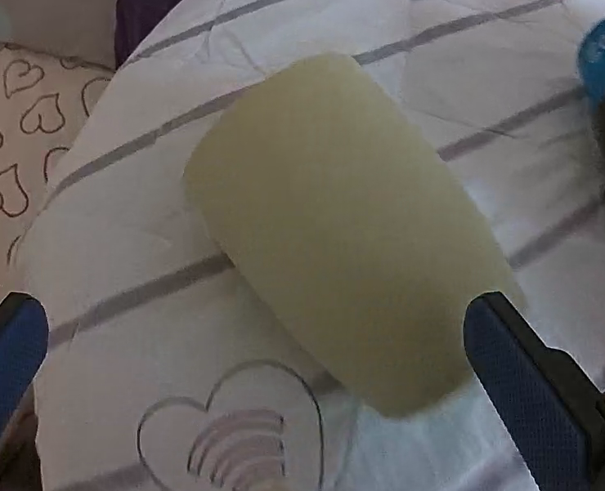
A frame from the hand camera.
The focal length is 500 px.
- Which one is more in the foreground, the point at x=341, y=271 or the point at x=538, y=223?
- The point at x=341, y=271
- How far does the point at x=269, y=89 lie from the point of view of this shot? Report lengths in mm.
- 143 mm
- How far does the point at x=537, y=355 lie from the point of view of this shot? Report lengths in mm.
- 88 mm
- From where this photo was taken, how far away is the point at x=184, y=210? Report lengths in mm.
- 201 mm
- How far is the point at x=172, y=94 from where the picture was taken? Report lengths in mm.
- 227 mm
- What's the depth of the point at x=108, y=158 in this frame? Report lengths in mm.
- 212 mm
